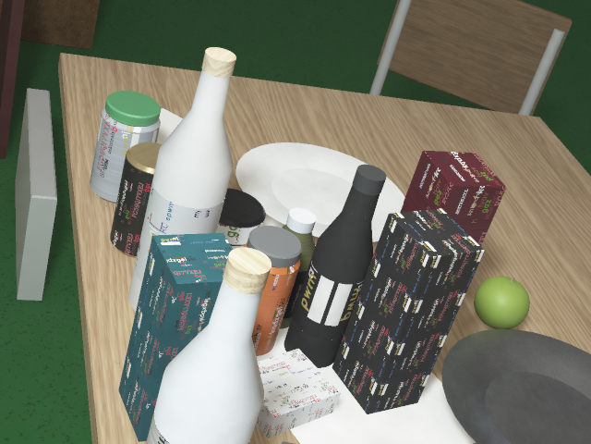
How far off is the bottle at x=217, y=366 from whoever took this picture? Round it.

That's 69 centimetres.

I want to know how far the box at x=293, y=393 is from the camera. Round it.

98 centimetres from the camera.

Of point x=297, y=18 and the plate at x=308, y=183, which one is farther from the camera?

Point x=297, y=18.

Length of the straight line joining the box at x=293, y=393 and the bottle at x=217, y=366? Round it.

It's about 30 centimetres.

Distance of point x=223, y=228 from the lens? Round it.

The depth is 120 centimetres.

